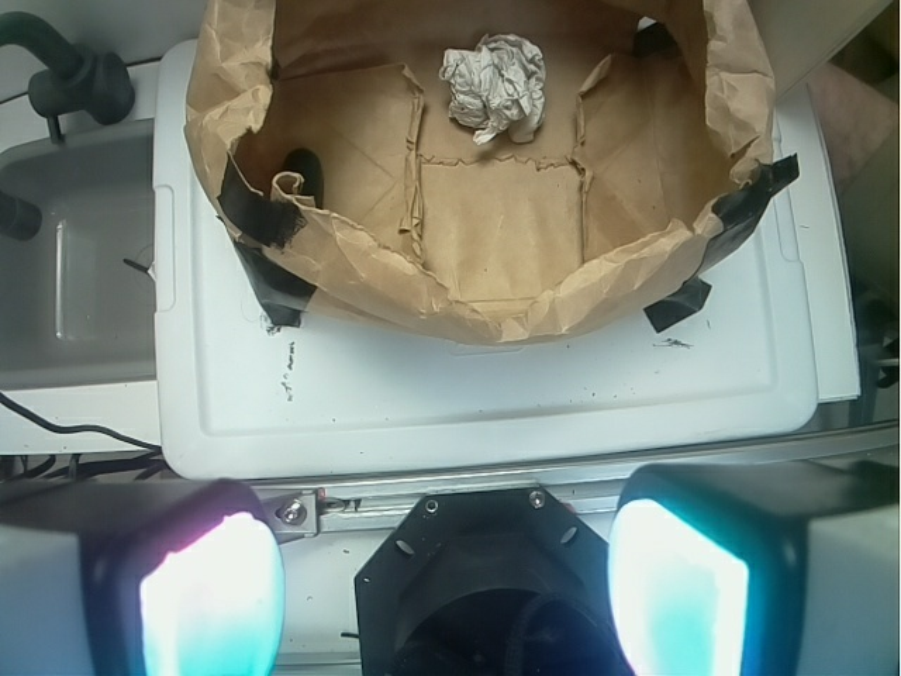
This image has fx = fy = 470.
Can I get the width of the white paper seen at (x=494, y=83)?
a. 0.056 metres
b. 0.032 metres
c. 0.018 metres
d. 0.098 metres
a
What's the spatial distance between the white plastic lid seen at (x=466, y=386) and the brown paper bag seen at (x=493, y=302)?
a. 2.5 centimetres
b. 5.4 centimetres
b
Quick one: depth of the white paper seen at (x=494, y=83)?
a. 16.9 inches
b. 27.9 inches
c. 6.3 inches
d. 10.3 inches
d
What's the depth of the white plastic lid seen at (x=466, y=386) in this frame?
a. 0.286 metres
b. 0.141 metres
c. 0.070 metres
a
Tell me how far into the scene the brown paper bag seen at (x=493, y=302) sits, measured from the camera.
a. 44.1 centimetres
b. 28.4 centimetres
b
